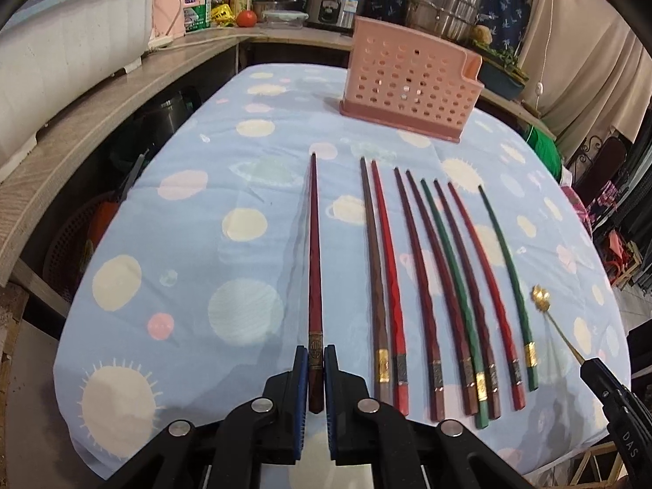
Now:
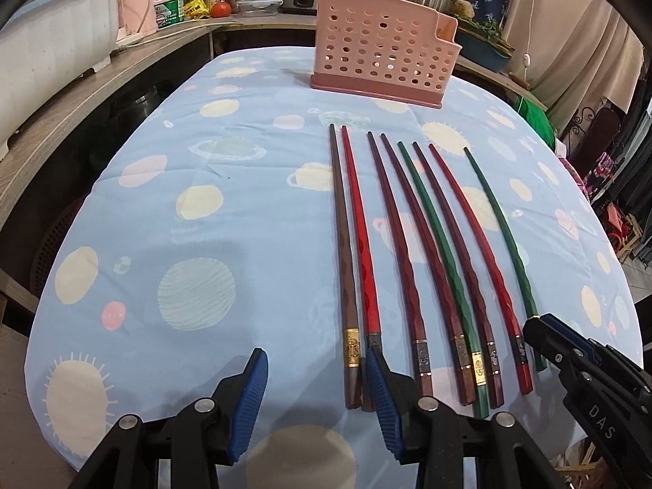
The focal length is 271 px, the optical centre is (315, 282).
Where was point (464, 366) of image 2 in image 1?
[469, 384]
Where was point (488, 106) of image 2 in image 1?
[501, 138]
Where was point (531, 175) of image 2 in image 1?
[536, 212]
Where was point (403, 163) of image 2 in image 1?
[425, 201]
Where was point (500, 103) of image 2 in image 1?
[512, 135]
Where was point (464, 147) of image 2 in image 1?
[479, 185]
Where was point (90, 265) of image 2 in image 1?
[132, 274]
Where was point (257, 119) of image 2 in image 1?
[293, 144]
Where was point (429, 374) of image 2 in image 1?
[441, 390]
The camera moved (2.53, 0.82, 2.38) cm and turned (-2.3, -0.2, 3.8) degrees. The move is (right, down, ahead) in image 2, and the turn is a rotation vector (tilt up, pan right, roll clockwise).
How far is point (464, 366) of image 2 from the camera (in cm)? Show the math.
Same point in image 1: (469, 384)
Lens distortion: too large to triangulate
Depth ~ 13.0 cm
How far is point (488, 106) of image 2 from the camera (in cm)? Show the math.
Same point in image 1: (501, 138)
Lens distortion: too large to triangulate
Depth ~ 35.8 cm
